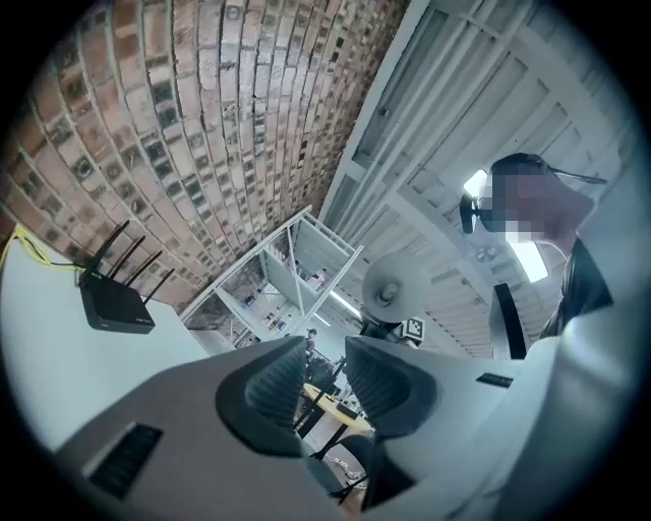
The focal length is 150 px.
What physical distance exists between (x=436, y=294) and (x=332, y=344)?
3017mm

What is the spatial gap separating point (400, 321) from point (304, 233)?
1.28 meters

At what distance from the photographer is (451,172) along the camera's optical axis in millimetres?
1236

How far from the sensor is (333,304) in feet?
13.30

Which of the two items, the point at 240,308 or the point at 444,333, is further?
the point at 444,333

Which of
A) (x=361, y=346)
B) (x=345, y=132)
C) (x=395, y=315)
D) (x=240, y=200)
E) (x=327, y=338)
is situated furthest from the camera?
(x=327, y=338)

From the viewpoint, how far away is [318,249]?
1.54 m

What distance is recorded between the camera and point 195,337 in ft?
3.11

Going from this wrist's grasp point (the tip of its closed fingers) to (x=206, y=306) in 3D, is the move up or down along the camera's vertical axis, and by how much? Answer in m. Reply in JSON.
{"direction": "down", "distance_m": 0.361}

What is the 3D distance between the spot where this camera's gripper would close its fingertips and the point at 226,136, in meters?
0.66

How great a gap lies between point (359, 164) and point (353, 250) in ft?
3.21

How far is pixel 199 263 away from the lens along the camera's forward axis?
714 mm

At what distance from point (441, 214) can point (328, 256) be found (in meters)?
1.52

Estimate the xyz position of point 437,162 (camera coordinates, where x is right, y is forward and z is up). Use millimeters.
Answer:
(1216, 1260, 999)

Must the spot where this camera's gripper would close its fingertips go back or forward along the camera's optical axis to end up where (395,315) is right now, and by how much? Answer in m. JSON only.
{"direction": "forward", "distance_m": 0.222}

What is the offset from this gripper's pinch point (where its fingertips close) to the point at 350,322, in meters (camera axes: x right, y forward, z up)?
(0.798, 4.230, -1.909)

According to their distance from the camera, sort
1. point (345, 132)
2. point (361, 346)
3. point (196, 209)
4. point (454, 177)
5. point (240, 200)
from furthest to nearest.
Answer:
point (454, 177) → point (345, 132) → point (240, 200) → point (196, 209) → point (361, 346)

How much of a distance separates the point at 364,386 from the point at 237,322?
1.98 metres

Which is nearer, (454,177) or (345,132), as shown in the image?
(345,132)

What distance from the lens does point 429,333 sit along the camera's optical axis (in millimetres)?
2832

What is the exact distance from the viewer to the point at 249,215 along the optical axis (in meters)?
0.85

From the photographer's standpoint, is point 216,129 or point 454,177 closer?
point 216,129

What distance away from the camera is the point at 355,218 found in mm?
1992

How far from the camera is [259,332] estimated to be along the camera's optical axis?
0.88 meters

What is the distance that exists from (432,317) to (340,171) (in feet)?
11.67

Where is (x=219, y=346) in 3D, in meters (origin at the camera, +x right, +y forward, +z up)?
(-0.988, 1.176, -0.859)

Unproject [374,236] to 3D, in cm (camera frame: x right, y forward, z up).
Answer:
(87.8, 254.0, 33.6)
